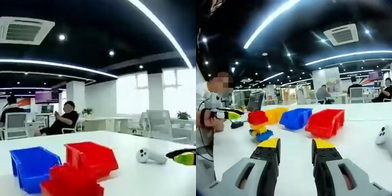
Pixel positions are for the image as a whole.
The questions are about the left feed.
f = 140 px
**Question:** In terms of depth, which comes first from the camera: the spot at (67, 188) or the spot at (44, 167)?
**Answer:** spot at (67, 188)

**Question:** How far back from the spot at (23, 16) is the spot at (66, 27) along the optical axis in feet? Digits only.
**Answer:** 3.1

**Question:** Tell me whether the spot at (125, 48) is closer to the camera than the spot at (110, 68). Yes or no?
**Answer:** Yes.

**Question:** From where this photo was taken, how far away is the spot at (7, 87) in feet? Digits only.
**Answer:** 16.6

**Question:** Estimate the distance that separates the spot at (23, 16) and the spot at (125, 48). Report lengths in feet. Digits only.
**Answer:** 9.3

